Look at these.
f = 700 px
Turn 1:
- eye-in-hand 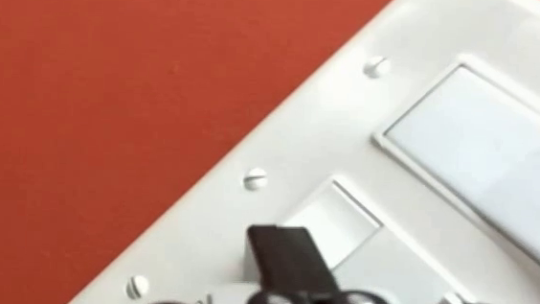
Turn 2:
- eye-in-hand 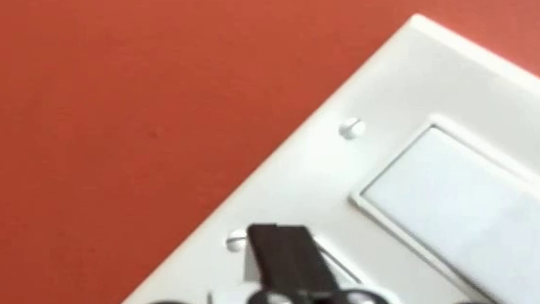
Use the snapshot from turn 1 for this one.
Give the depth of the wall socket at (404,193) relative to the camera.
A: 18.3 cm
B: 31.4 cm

A: 18.3 cm

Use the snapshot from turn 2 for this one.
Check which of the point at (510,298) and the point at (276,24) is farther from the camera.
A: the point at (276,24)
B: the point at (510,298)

A: the point at (276,24)

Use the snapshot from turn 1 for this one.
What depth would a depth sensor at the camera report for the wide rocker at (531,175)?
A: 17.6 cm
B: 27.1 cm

A: 17.6 cm

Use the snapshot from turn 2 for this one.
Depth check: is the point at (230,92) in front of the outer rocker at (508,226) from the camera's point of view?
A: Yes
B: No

B: No

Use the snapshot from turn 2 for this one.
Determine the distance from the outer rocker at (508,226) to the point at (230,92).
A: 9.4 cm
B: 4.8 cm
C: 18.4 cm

A: 9.4 cm

